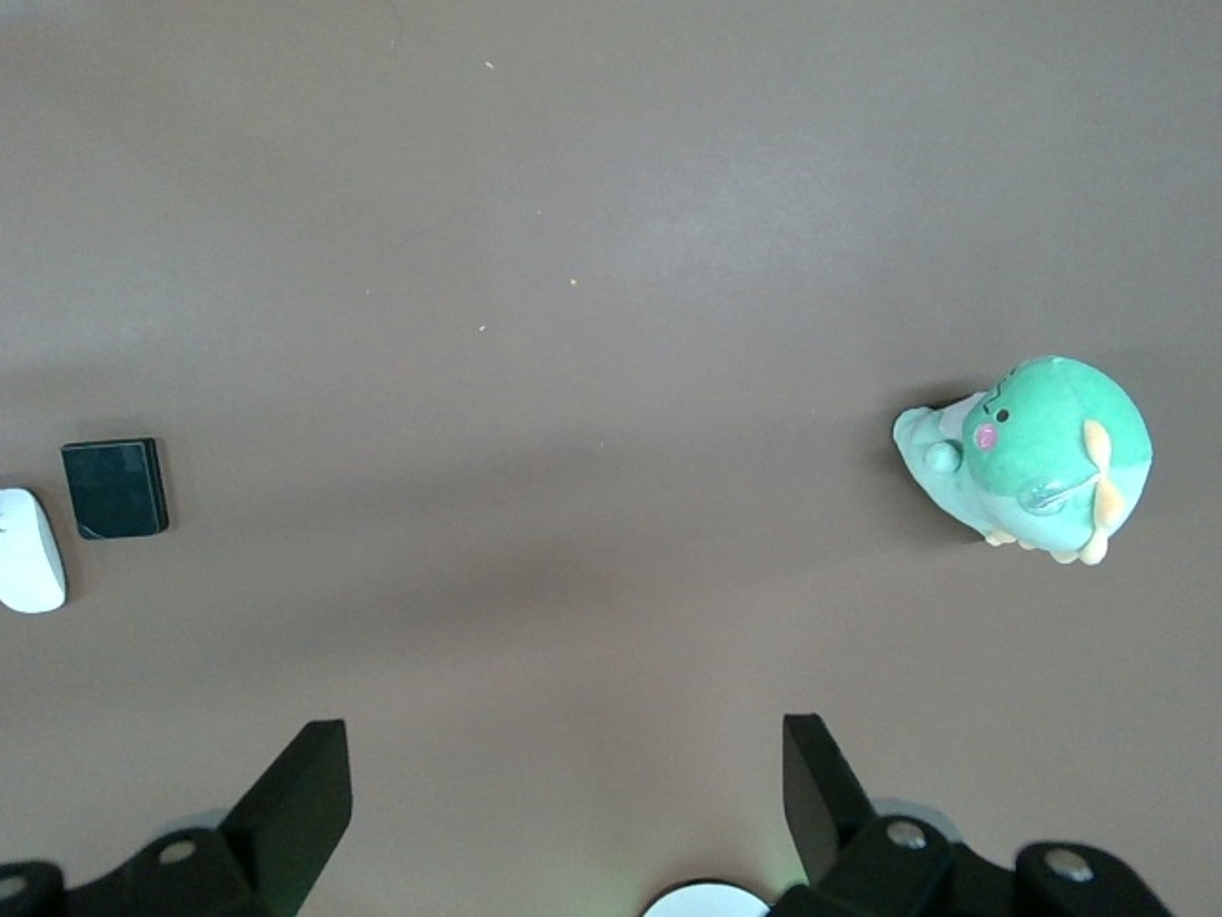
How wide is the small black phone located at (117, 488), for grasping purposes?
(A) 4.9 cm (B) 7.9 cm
(B)

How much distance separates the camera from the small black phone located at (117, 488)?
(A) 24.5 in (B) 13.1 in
(A)

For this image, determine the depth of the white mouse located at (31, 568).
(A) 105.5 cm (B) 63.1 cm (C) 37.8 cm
(B)

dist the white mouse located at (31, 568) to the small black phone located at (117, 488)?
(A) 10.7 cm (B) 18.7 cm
(A)

